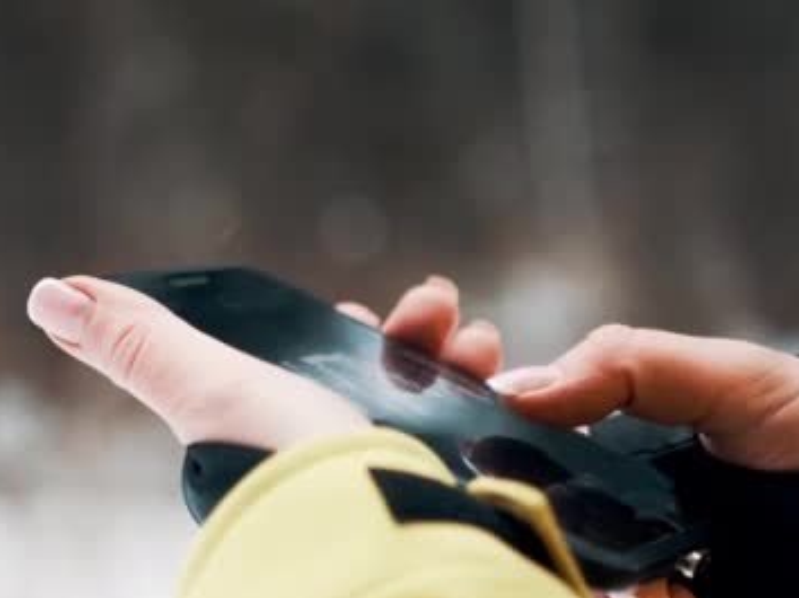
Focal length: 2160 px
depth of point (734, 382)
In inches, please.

19.1 inches.

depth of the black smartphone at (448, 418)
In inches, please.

17.5 inches.

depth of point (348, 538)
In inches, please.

14.1 inches.

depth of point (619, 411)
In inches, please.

19.5 inches.

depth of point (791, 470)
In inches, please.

19.0 inches.

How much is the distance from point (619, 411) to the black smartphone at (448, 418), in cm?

6.6 centimeters.

